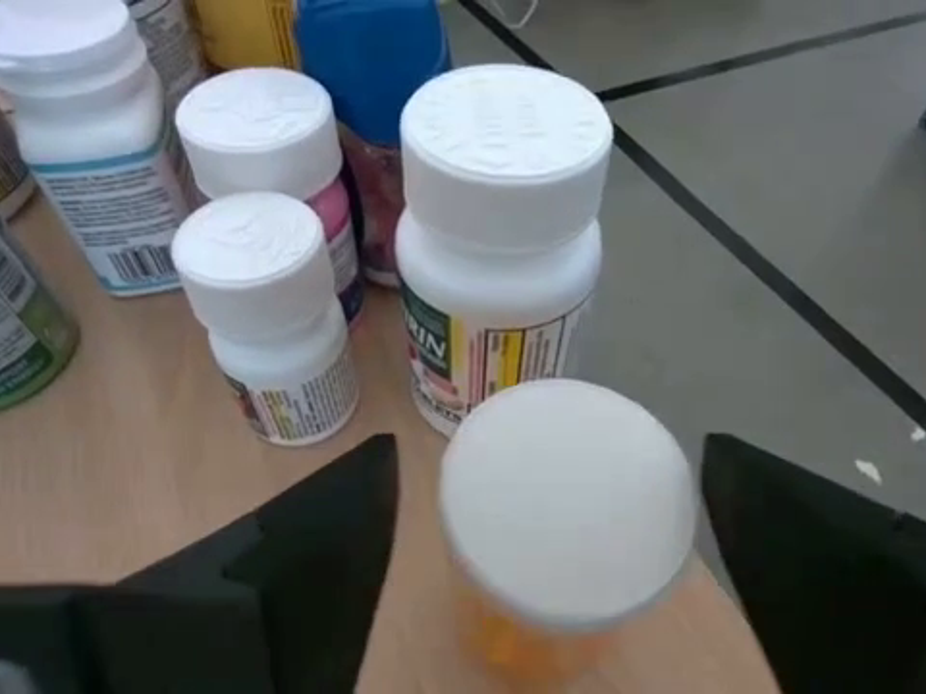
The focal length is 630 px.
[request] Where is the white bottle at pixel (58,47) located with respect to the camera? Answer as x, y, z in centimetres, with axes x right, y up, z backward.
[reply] -11.1, 7.8, -15.9
